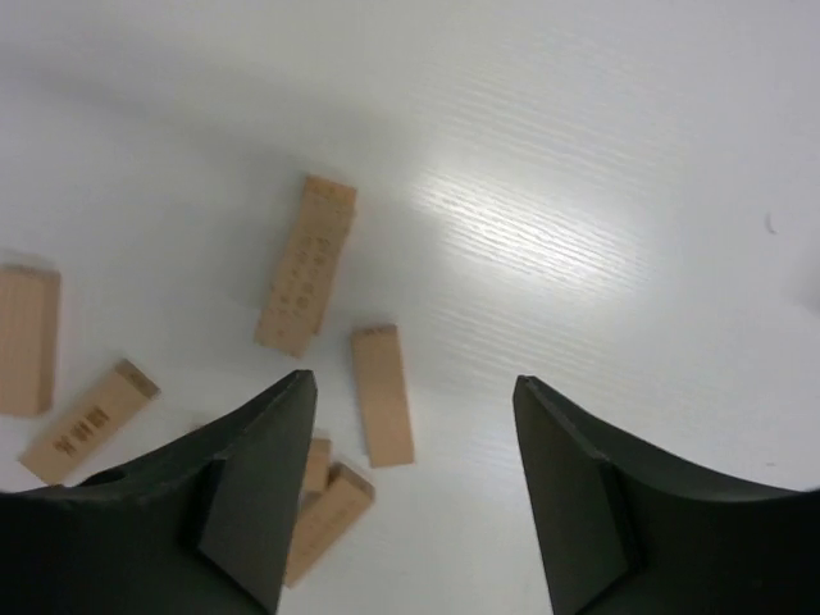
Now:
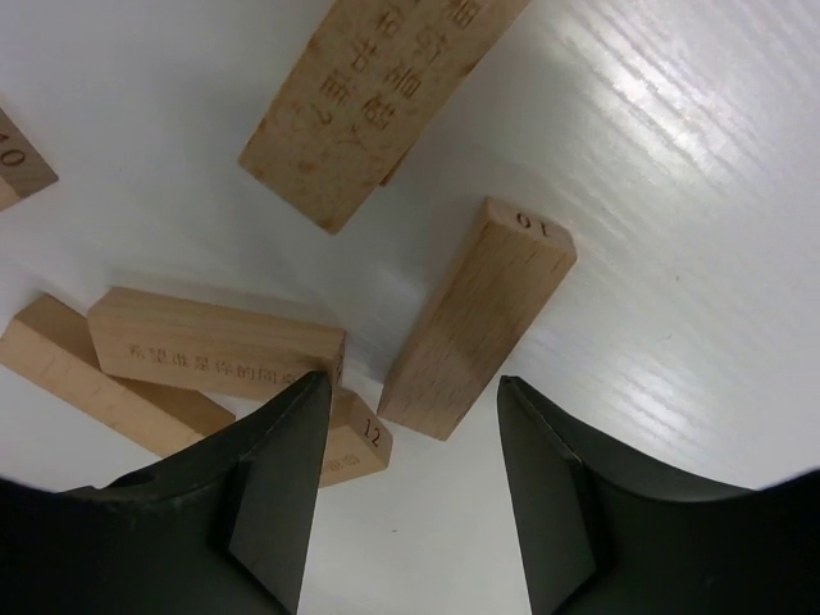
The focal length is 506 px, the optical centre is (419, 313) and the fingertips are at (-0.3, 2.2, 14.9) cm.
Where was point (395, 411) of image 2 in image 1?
[371, 460]
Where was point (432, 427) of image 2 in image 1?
[401, 457]
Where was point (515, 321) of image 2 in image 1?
[403, 378]
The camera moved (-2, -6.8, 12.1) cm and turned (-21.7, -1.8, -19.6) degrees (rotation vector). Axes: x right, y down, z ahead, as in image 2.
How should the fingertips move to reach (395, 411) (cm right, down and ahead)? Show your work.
Match in image 1: (371, 460)
Lens distortion: small
Corrected for the turn = (371, 460) rotated by (21.7, 1.8, 19.6) degrees = (375, 247)
Parallax in y = 247 - 411 = -164 px
Pixels from centre = 247 - 313 = -66 px
Depth = (focal length * move down - pixels from centre * move ahead) / parallax = (506 * (-6.8) - (-66) * 12.1) / (-164) = (-3440.8 - (-798.6)) / (-164) = -2642.2 / (-164) = 16.1 cm
Right of the camera = (x - centre x) * depth / focal length = (395 - 419) * 16.1 / 506 = -0.8 cm
Down from the camera = (y - centre y) * depth / focal length = (411 - 313) * 16.1 / 506 = 3.1 cm
Offset = (right, down, depth) - fingertips = (-0.8, 3.1, 16.1) - (-0.3, 2.2, 14.9) = (-0.5, 0.9, 1.2) cm
Between the fingers? maybe
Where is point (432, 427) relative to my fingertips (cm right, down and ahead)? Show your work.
Match in image 1: (401, 457)
Lens distortion: small
Corrected for the turn = (401, 457) rotated by (21.7, 1.8, 19.6) degrees = (404, 254)
Parallax in y = 254 - 427 = -173 px
Pixels from centre = 254 - 313 = -59 px
Depth = (focal length * move down - pixels from centre * move ahead) / parallax = (506 * (-6.8) - (-59) * 12.1) / (-173) = (-3440.8 - (-713.9)) / (-173) = -2726.9 / (-173) = 15.8 cm
Right of the camera = (x - centre x) * depth / focal length = (432 - 419) * 15.8 / 506 = 0.4 cm
Down from the camera = (y - centre y) * depth / focal length = (427 - 313) * 15.8 / 506 = 3.6 cm
Offset = (right, down, depth) - fingertips = (0.4, 3.6, 15.8) - (-0.3, 2.2, 14.9) = (0.7, 1.4, 0.9) cm
Between the fingers? maybe
